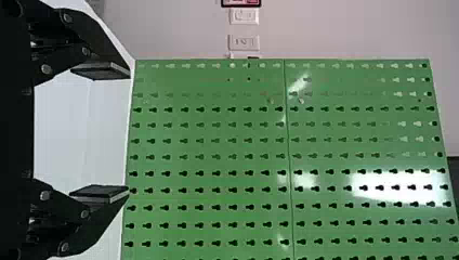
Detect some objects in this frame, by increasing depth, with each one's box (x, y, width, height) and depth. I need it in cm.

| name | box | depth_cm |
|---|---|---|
| green metal pegboard | [122, 60, 337, 200] | 71.8 |
| white wall outlet | [228, 35, 32, 16] | 93.6 |
| white wall outlet | [230, 8, 30, 17] | 96.0 |

